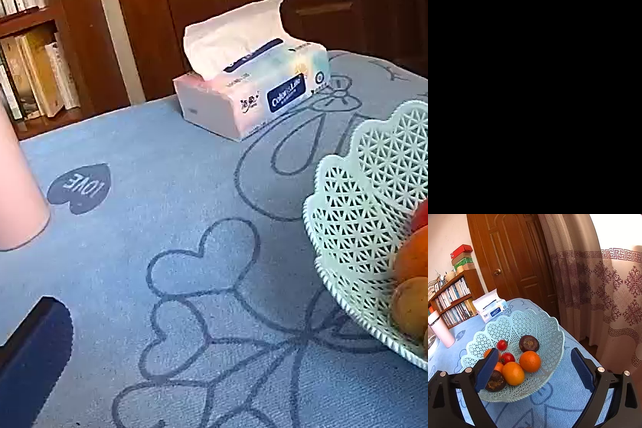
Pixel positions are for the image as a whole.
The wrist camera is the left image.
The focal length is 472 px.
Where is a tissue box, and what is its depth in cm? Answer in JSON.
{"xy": [249, 89], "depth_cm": 40.4}
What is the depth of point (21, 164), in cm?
33.2
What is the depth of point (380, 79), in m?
0.47
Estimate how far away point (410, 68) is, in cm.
120.5
